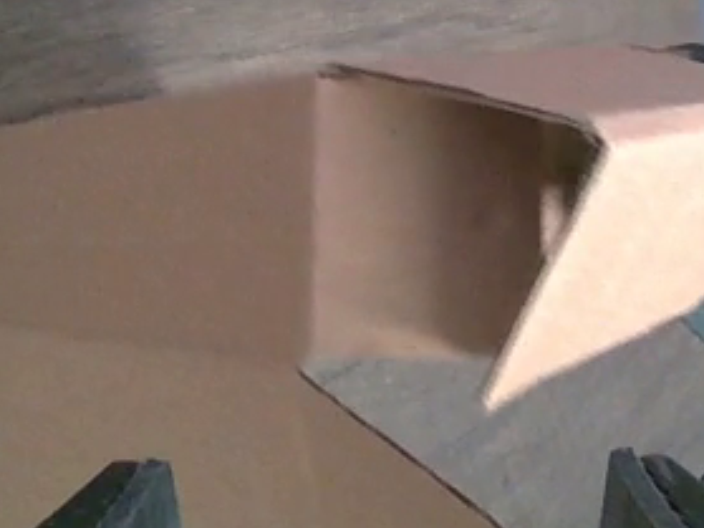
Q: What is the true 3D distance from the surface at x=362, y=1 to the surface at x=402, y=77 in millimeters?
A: 276mm
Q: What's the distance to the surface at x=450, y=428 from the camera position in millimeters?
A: 467mm
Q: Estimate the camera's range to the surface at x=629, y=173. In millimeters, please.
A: 142mm
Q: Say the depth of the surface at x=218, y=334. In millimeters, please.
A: 180mm
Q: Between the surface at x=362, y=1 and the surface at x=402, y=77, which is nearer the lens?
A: The surface at x=402, y=77
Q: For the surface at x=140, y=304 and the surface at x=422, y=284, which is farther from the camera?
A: The surface at x=140, y=304
